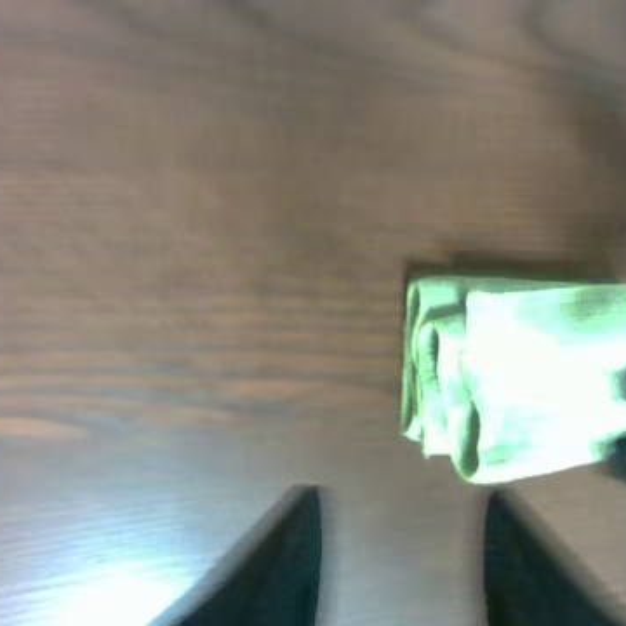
State the lateral offset of the green cloth at x=522, y=346 with respect to the gripper tips. Report lengths in cm. Digits only. Count right as positive.
=> 7.4
What's the range from the camera to the green cloth at x=522, y=346? Report lengths in cm. Digits only.
=> 33.0
